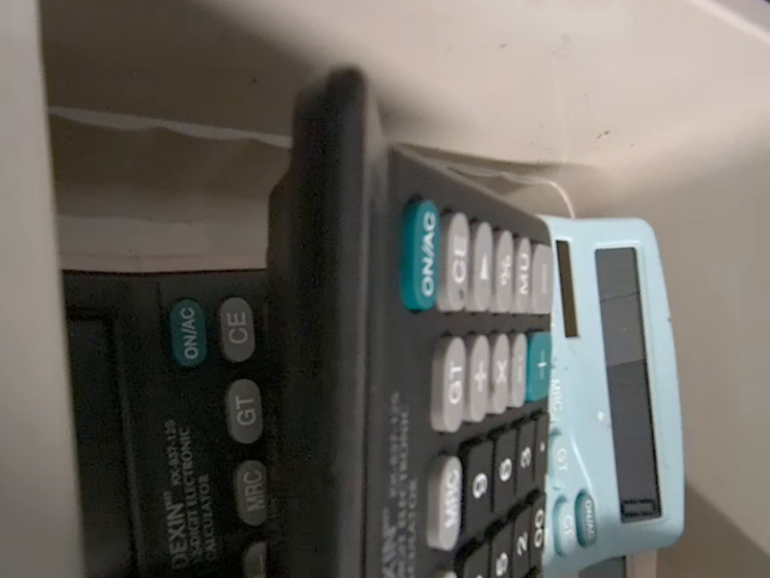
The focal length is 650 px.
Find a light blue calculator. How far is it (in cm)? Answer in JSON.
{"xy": [613, 396], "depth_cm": 23.5}
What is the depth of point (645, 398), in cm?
23.6
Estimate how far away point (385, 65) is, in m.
0.17
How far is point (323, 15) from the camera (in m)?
0.15
